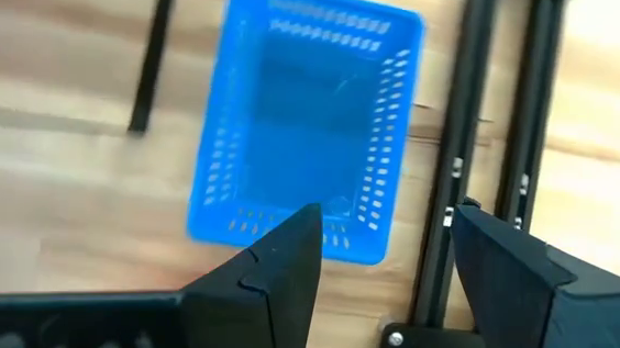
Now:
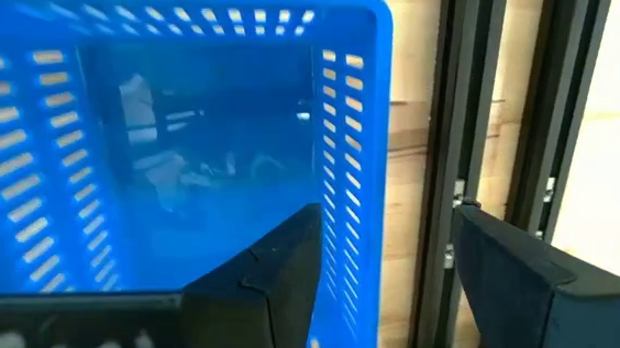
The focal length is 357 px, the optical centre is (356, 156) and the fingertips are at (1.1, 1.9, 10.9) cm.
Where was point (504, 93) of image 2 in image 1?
[492, 117]
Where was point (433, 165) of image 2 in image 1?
[441, 150]
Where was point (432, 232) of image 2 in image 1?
[436, 206]
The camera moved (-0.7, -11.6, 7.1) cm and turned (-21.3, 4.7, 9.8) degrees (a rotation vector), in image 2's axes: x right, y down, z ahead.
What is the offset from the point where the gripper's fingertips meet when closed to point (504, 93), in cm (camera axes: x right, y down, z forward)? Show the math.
Match in image 1: (492, 117)
Lens distortion: small
Without the rotation = (492, 117) rotated by (21.3, -4.7, -9.8) degrees = (453, -50)
Parallax in y = -50 − 93 = -143 px
Pixels from centre = -50 − 156 = -206 px
Depth = (focal length × move down − pixels from centre × move ahead) ÷ parallax = (357 × (-11.6) − (-206) × 7.1) ÷ (-143) = (-4141.2 − (-1462.6)) ÷ (-143) = -2678.6 ÷ (-143) = 18.7 cm
Right of the camera = (x − centre x) × depth ÷ focal length = (504 − 356) × 18.7 ÷ 357 = 7.8 cm
Down from the camera = (y − centre y) × depth ÷ focal length = (93 − 156) × 18.7 ÷ 357 = -3.3 cm
Offset = (right, down, depth) − fingertips = (7.8, -3.3, 18.7) − (1.1, 1.9, 10.9) = (6.7, -5.2, 7.8) cm
Between the fingers? no
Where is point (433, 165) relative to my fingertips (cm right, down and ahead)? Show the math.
Match in image 1: (441, 150)
Lens distortion: small
Without the rotation = (441, 150) rotated by (21.3, -4.7, -9.8) degrees = (402, -2)
Parallax in y = -2 − 165 = -167 px
Pixels from centre = -2 − 156 = -158 px
Depth = (focal length × move down − pixels from centre × move ahead) ÷ parallax = (357 × (-11.6) − (-158) × 7.1) ÷ (-167) = (-4141.2 − (-1121.8)) ÷ (-167) = -3019.4 ÷ (-167) = 18.1 cm
Right of the camera = (x − centre x) × depth ÷ focal length = (433 − 356) × 18.1 ÷ 357 = 3.9 cm
Down from the camera = (y − centre y) × depth ÷ focal length = (165 − 156) × 18.1 ÷ 357 = 0.5 cm
Offset = (right, down, depth) − fingertips = (3.9, 0.5, 18.1) − (1.1, 1.9, 10.9) = (2.8, -1.4, 7.2) cm
Between the fingers? no
